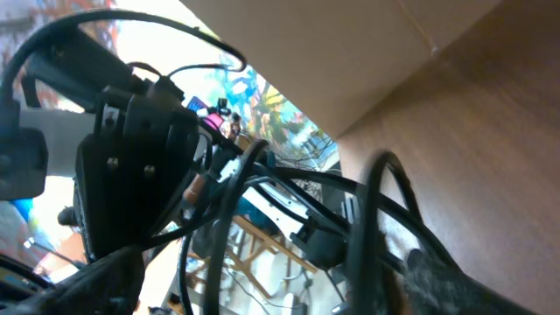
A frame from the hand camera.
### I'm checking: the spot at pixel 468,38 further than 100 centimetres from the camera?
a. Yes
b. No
b

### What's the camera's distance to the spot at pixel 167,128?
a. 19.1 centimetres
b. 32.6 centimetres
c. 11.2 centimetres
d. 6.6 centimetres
a

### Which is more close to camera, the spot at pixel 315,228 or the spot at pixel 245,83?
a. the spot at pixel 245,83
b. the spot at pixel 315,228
b

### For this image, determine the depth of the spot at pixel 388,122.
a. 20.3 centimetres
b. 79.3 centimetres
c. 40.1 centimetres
b

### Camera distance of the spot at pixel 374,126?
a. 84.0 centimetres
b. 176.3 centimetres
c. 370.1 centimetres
a

